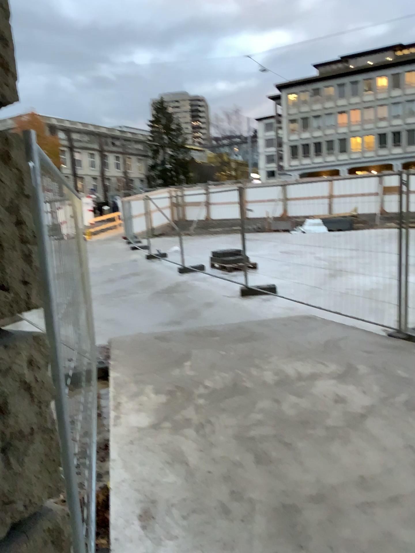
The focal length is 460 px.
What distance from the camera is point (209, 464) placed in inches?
103

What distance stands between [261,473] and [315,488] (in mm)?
304

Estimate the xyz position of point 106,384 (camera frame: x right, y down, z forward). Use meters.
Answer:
(-0.94, 1.06, 4.27)

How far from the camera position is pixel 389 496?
7.32 feet

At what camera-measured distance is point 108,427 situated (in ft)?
10.8

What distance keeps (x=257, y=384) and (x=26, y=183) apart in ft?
10.3

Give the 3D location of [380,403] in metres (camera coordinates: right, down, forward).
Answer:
(1.27, 0.97, 3.34)

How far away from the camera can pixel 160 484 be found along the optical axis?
2461mm

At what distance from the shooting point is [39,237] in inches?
49.2

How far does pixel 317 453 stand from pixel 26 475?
1.97m

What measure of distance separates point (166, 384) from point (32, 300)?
307 cm

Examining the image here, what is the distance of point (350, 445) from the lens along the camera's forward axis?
2771mm

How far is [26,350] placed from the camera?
1.13 meters

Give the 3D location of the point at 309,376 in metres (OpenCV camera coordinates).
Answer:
(0.90, 0.92, 4.02)

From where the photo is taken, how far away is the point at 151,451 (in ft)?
9.30

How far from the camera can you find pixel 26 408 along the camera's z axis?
115 cm

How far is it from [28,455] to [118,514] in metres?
1.28
